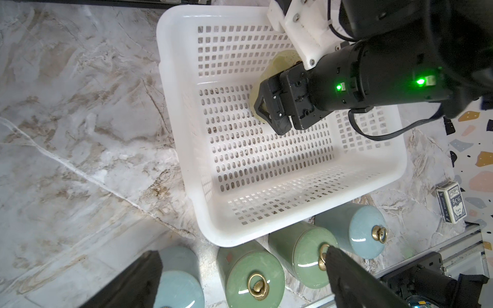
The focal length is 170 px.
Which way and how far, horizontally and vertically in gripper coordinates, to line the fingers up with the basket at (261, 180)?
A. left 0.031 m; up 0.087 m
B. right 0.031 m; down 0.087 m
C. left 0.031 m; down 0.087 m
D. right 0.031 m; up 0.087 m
B. right 0.031 m; down 0.087 m
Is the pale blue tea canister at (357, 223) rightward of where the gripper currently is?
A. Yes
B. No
A. Yes
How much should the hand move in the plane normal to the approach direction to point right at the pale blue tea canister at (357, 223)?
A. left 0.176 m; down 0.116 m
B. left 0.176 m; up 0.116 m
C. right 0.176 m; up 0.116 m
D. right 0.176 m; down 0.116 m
D. right 0.176 m; down 0.116 m
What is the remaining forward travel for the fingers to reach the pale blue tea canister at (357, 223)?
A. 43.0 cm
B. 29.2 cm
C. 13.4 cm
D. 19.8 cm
C. 13.4 cm
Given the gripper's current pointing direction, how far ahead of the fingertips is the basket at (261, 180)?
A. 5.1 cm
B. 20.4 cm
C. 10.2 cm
B. 20.4 cm
